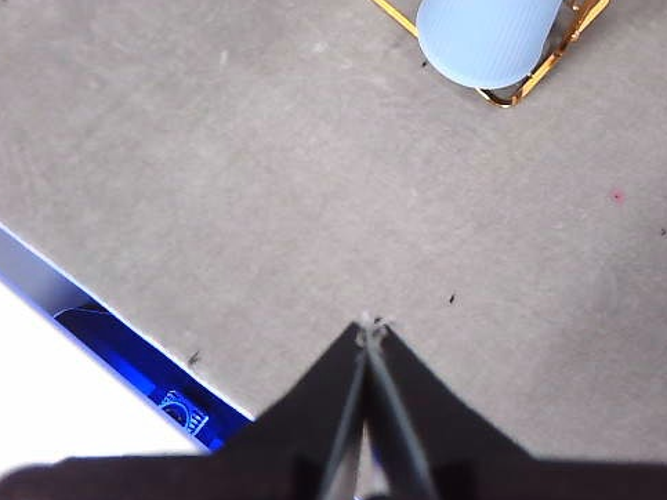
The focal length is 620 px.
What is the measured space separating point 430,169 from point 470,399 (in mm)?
150

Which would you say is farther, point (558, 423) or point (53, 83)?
point (53, 83)

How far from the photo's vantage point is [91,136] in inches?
16.39

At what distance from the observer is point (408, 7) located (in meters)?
0.437

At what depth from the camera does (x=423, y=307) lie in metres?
0.394

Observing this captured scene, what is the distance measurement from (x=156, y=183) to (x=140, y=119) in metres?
0.046

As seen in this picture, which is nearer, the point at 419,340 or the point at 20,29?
the point at 419,340

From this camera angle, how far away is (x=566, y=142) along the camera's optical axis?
415 mm

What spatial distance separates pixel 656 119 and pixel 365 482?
1.016 ft

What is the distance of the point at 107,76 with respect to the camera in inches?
16.74

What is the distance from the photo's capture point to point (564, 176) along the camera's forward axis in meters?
0.410

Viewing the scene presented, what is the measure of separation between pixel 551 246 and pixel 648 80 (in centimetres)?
14.4

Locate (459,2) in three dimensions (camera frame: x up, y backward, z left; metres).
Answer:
(0.136, -0.332, -0.069)

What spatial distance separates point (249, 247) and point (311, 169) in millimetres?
66

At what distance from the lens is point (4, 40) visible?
43.0 centimetres

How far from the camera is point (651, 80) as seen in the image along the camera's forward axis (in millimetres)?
424

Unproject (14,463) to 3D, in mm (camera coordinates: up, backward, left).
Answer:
(-123, -381, 183)

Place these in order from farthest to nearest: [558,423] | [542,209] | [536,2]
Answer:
[542,209], [558,423], [536,2]

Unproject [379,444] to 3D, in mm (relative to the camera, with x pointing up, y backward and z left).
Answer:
(-34, -112, -8)

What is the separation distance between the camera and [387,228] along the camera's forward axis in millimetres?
404

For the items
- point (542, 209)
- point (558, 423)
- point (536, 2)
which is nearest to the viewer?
point (536, 2)

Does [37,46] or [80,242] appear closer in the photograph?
[80,242]
